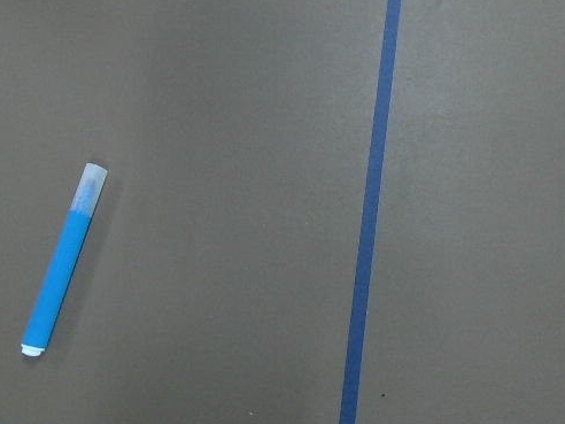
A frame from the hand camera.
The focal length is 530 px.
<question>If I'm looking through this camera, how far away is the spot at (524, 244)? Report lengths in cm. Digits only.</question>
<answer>35.7</answer>
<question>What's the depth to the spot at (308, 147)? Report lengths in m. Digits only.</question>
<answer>0.380</answer>
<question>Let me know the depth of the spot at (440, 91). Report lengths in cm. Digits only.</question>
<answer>38.7</answer>
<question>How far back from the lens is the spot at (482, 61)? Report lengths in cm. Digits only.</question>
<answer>39.2</answer>
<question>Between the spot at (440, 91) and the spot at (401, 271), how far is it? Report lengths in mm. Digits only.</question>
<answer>136</answer>
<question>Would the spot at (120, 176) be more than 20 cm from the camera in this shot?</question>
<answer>yes</answer>
